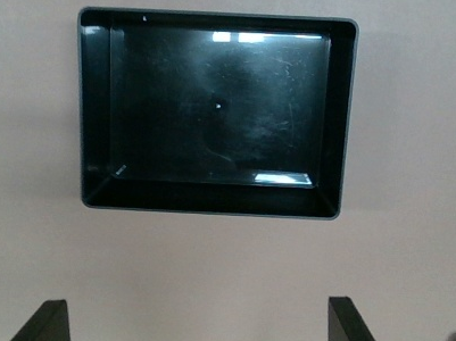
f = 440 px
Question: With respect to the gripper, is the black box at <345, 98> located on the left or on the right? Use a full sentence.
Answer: Horizontally, the black box at <345, 98> is offset from the gripper to the right.

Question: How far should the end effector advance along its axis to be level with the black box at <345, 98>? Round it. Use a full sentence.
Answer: Projected onto the approach axis, the distance from the fingertips to the black box at <345, 98> comes to 0.39 meters.

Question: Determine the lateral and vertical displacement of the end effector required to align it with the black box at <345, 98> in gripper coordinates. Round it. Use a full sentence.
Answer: The sideways and vertical offset from the gripper's axis to the black box at <345, 98> is 0.16 meters to the right and 0.07 meters up.

